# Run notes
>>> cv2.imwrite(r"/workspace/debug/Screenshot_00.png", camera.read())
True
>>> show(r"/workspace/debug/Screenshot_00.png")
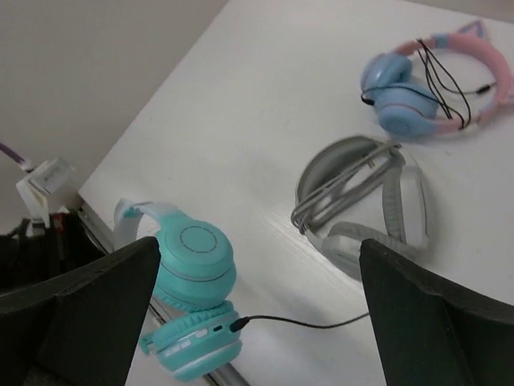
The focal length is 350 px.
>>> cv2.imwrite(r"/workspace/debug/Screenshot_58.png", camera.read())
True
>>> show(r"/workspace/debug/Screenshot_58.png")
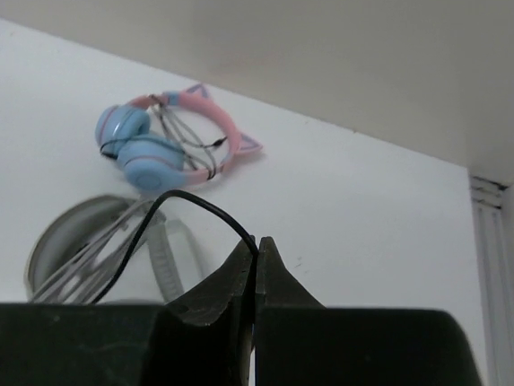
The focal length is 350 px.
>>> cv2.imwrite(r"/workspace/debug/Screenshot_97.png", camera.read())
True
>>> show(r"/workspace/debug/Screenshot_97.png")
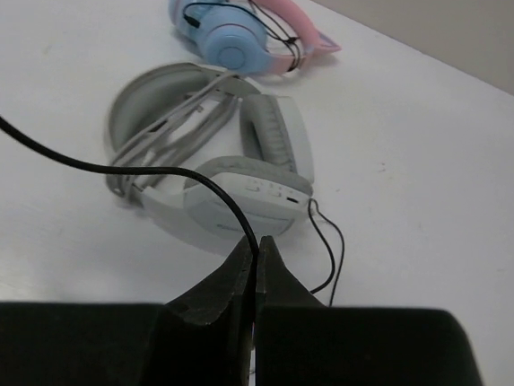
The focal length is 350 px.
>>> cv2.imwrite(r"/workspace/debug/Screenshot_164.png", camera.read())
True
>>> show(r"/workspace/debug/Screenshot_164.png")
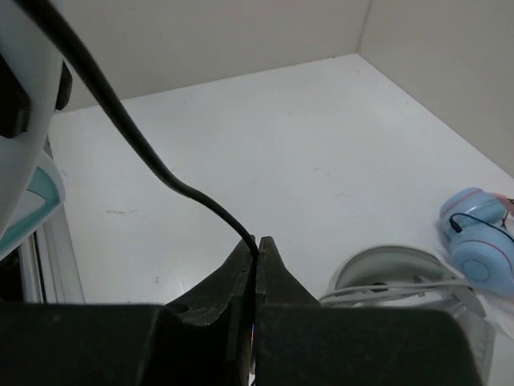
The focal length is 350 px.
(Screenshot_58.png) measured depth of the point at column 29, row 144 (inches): 21
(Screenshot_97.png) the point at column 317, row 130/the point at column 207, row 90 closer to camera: point at column 207, row 90
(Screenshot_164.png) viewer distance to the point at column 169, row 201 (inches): 20
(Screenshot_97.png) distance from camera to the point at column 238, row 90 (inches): 16
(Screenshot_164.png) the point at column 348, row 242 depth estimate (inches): 19
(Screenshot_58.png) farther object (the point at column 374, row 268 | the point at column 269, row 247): point at column 374, row 268
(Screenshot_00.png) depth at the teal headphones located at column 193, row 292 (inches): 12
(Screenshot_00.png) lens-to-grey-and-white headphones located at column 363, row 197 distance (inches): 21
